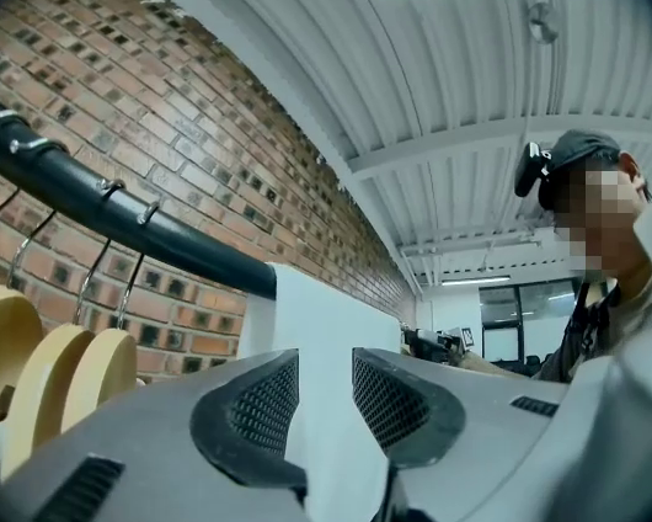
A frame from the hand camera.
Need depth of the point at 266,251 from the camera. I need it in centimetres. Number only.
64.4

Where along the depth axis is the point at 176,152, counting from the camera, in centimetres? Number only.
38.4

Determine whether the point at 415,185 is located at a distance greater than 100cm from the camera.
Yes

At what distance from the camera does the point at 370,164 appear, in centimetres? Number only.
138.9

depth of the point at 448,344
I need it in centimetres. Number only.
39.8

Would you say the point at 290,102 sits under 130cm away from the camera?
Yes

